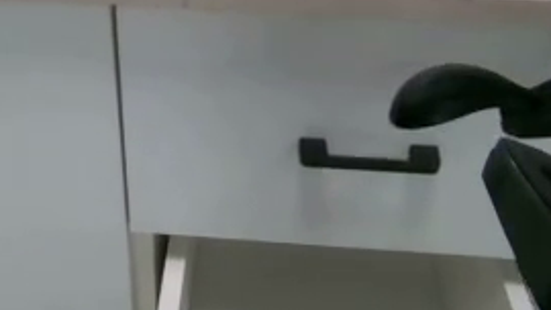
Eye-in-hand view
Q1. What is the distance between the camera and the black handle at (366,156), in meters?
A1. I'd say 0.505 m.

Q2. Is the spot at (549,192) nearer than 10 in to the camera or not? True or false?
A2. true

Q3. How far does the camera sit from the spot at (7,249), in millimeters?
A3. I'd say 555 mm.

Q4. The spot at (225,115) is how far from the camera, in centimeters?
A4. Its depth is about 48.1 cm.

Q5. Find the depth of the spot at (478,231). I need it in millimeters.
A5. Roughly 554 mm.

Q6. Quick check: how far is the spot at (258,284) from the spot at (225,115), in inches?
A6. approx 11.7 in

